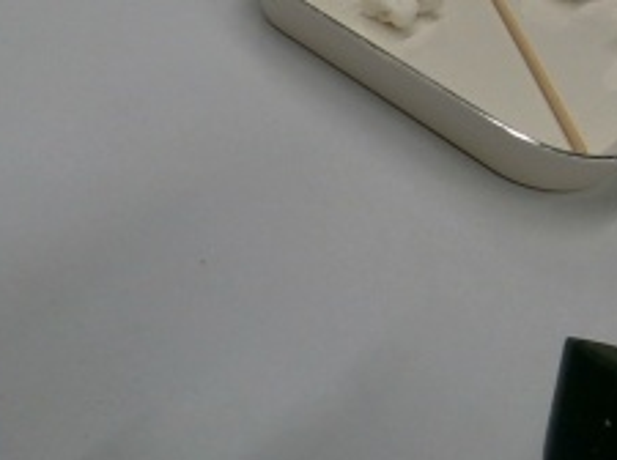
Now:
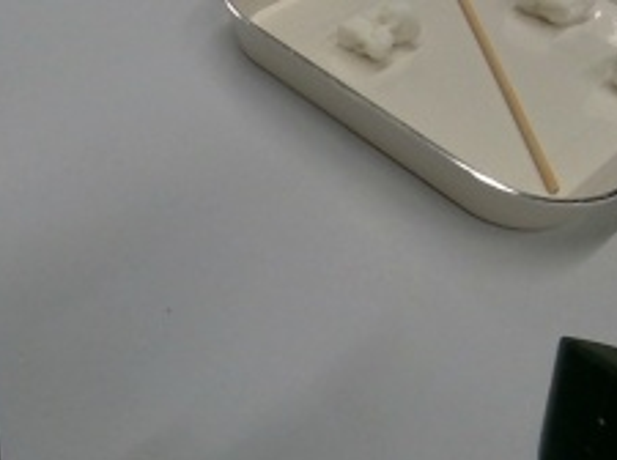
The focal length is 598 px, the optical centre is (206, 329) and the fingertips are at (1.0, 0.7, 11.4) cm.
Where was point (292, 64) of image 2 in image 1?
[320, 26]
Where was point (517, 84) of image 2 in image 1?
[540, 53]
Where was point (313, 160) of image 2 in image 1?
[342, 122]
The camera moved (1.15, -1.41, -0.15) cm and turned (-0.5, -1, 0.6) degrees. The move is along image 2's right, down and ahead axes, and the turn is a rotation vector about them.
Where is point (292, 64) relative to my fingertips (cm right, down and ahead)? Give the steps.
In image 1: (320, 26)
Lens distortion: small
Without the rotation = (320, 26) rotated by (0.5, 1, -0.6) degrees = (328, 17)
Disparity in y = 17 - 64 = -47 px
Pixels from centre = 17 - 329 = -312 px
Depth = (focal length * move down - pixels from centre * move ahead) / disparity = (598 * (-1.41) - (-312) * (-0.15)) / (-47) = (-843.18 - 46.8) / (-47) = -889.98 / (-47) = 18.9 cm
Right of the camera = (x - centre x) * depth / focal length = (292 - 206) * 18.9 / 598 = 2.7 cm
Down from the camera = (y - centre y) * depth / focal length = (64 - 329) * 18.9 / 598 = -8.4 cm
Offset = (right, down, depth) - fingertips = (2.7, -8.4, 18.9) - (1.0, 0.7, 11.4) = (1.7, -9.1, 7.5) cm
Between the fingers? no
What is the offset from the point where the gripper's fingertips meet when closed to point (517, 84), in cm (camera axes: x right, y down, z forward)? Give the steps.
In image 1: (540, 53)
Lens distortion: small
Without the rotation = (540, 53) rotated by (0.5, 1, -0.6) degrees = (552, 40)
Disparity in y = 40 - 84 = -44 px
Pixels from centre = 40 - 329 = -289 px
Depth = (focal length * move down - pixels from centre * move ahead) / disparity = (598 * (-1.41) - (-289) * (-0.15)) / (-44) = (-843.18 - 43.35) / (-44) = -886.53 / (-44) = 20.1 cm
Right of the camera ~ 10.6 cm
Down from the camera ~ -8.3 cm
Offset = (right, down, depth) - fingertips = (10.6, -8.3, 20.1) - (1.0, 0.7, 11.4) = (9.6, -9.0, 8.7) cm
Between the fingers? no
